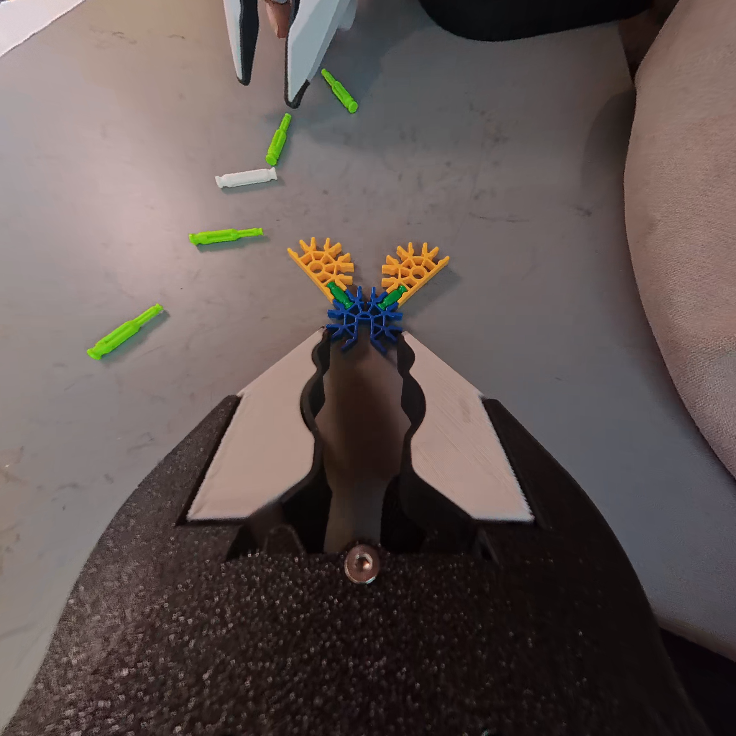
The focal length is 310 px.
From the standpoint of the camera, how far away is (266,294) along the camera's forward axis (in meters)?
0.161

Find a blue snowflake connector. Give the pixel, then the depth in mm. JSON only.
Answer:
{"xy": [363, 319], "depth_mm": 152}

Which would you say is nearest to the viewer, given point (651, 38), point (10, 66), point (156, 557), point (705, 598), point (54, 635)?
point (156, 557)

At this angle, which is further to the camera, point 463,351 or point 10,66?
point 10,66

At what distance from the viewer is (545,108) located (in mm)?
205

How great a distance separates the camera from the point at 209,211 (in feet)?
0.569

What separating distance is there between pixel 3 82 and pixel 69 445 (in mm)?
238

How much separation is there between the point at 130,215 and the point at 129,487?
0.144 metres

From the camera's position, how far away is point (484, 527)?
0.204ft

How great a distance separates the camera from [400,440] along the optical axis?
143 mm

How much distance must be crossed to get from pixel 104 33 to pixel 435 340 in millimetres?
302

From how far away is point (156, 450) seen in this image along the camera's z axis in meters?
0.138

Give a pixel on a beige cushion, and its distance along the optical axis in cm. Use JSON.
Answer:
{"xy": [685, 239], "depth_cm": 14.0}

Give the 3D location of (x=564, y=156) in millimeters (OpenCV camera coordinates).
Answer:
(124, -133, 194)

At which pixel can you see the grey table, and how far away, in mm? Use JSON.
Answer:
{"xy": [497, 179], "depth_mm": 188}

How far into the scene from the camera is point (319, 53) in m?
0.167

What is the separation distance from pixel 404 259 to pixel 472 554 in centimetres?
14.0

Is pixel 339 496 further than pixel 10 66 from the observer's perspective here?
No

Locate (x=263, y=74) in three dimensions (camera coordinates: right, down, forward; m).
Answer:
(-0.069, -0.193, 0.204)

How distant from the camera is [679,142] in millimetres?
147
